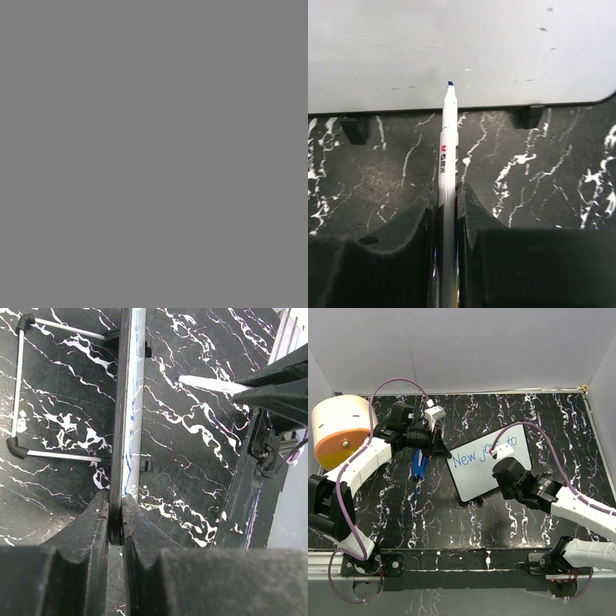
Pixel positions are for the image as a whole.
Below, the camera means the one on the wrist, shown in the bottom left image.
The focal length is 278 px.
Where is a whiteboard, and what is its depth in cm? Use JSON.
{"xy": [132, 391], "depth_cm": 14.7}
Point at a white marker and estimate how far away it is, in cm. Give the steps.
Pixel: (212, 385)
Edges: (178, 378), (243, 390)
Size in pixels = sqrt((243 - 178)^2 + (390 - 378)^2) = 66 px
Physical size: about 6.5 cm
Depth = focal length * physical size / size in pixels = 278 * 6.5 / 66 = 27.4 cm
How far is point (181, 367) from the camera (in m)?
0.425
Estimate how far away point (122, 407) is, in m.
0.132
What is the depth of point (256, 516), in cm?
47.2
